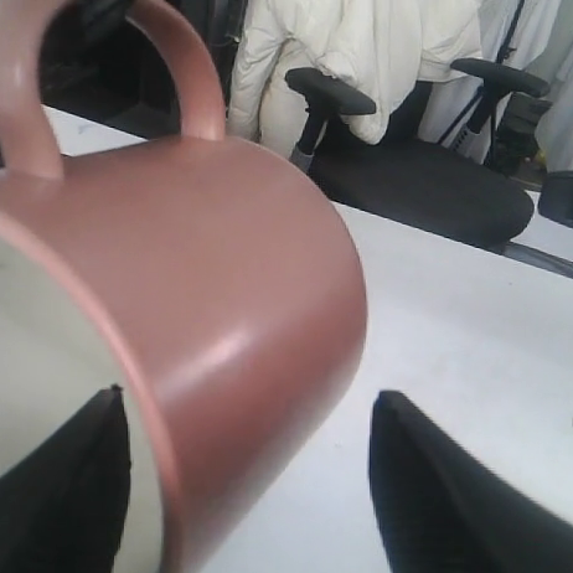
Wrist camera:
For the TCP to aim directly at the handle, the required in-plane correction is 0.045 m left and 0.074 m up.
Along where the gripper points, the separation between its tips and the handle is 0.025 m.
